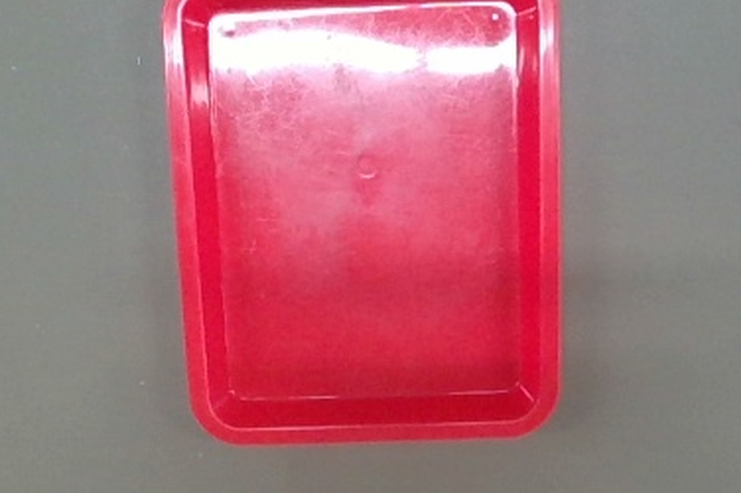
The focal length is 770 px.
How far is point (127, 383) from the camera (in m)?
0.577
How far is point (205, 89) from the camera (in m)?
0.540
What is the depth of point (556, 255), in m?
0.528
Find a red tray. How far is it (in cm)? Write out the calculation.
Location: (363, 105)
Edge pixels: (179, 205), (559, 194)
Apparent span = sqrt((559 - 179)^2 + (205 - 194)^2) = 380 px
Actual span: about 26.2 cm
Distance = focal length * actual span / apparent span = 770 * 26.2 / 380 = 53.1 cm
